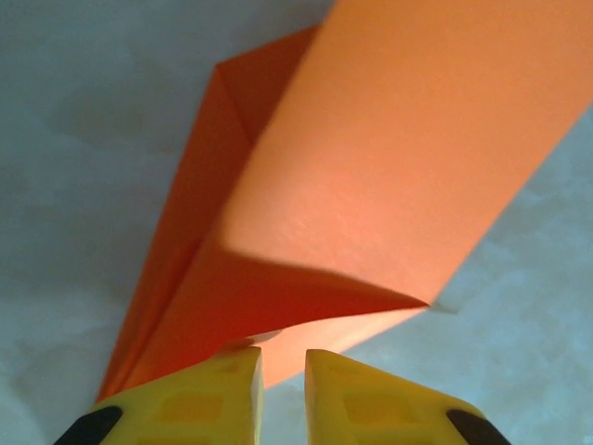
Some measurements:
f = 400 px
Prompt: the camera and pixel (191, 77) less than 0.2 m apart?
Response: Yes.

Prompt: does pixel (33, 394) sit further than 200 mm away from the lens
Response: No.

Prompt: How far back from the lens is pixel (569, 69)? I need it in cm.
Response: ~14.2 cm.

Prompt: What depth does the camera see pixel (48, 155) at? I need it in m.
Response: ~0.107 m.

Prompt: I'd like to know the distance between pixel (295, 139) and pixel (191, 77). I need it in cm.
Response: ~3.5 cm.

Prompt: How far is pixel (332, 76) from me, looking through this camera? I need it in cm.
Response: ~11.6 cm.

